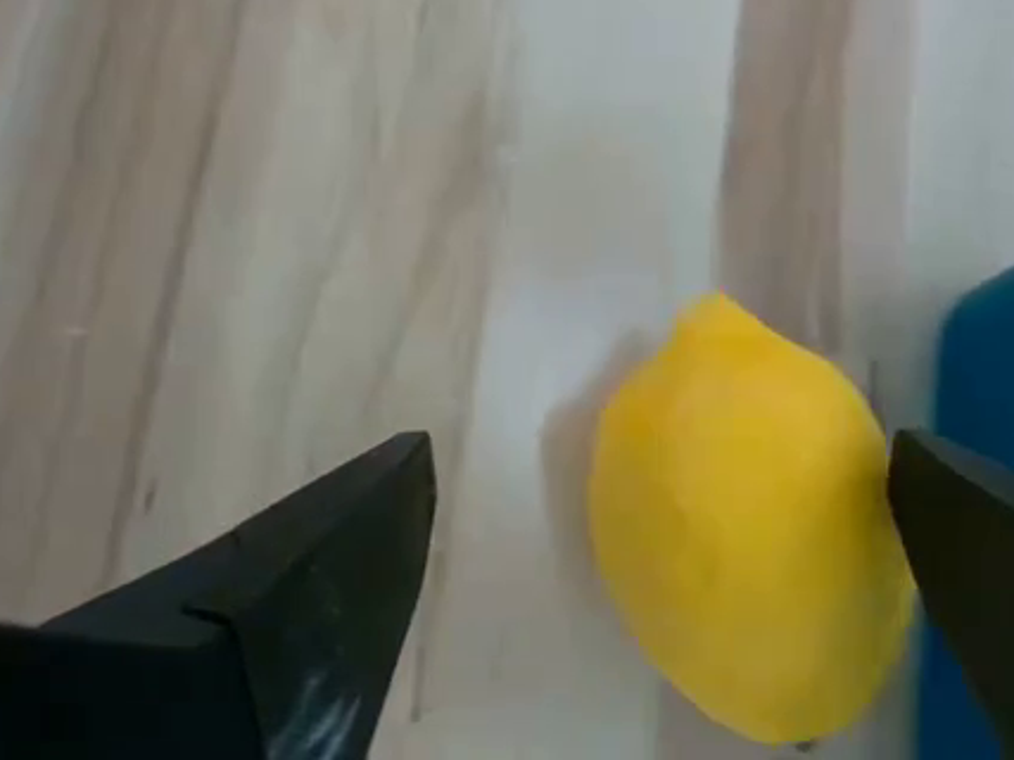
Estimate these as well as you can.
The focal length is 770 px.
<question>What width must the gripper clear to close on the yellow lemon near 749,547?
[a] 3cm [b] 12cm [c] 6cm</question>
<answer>c</answer>
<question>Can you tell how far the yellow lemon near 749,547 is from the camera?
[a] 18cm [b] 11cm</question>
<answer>b</answer>
